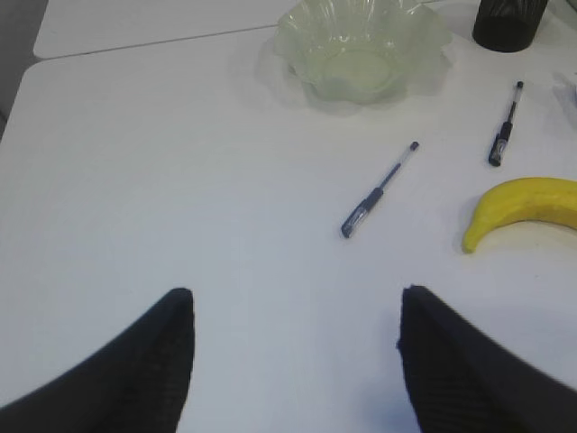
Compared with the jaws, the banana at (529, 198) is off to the right.
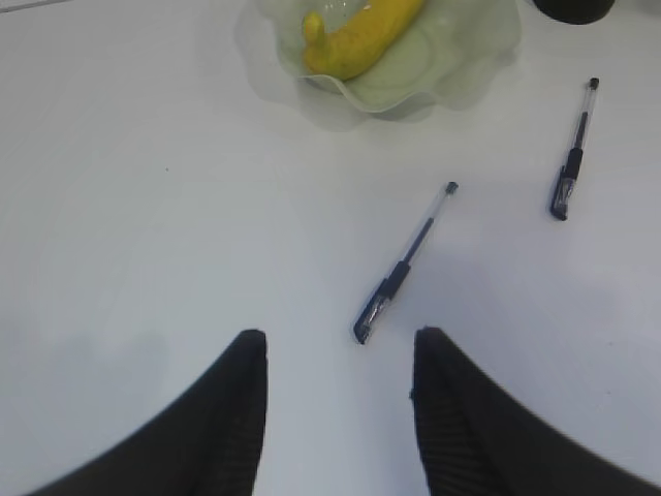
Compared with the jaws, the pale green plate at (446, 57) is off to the right.
